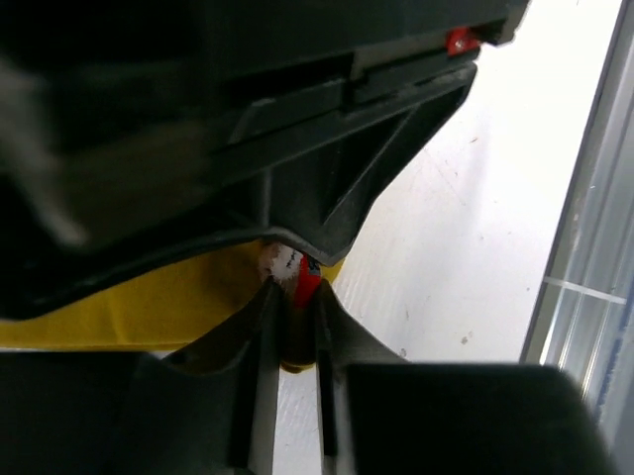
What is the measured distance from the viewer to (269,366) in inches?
3.84

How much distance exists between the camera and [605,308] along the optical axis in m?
0.24

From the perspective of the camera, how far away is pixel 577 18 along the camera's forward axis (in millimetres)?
212

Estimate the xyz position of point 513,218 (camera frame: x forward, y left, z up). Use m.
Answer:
(0.210, -0.108, 0.012)

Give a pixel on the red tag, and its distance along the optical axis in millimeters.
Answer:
(305, 284), 130 millimeters

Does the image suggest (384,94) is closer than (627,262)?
Yes

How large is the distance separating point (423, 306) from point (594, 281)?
0.13 meters

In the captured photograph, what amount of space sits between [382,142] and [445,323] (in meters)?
0.14

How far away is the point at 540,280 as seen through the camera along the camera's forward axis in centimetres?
22.3

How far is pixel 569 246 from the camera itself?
0.23 metres

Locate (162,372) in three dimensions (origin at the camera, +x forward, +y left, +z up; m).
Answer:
(0.040, 0.016, -0.014)

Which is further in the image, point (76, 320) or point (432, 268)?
point (432, 268)

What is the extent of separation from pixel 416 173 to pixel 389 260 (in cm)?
4.3

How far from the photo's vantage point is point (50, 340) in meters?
0.13

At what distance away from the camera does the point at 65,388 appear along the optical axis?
0.03 m

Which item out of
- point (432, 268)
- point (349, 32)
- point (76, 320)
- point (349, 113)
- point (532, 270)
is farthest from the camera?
point (532, 270)

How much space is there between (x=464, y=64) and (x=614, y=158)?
21.4 cm

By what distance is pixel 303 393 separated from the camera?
174 millimetres
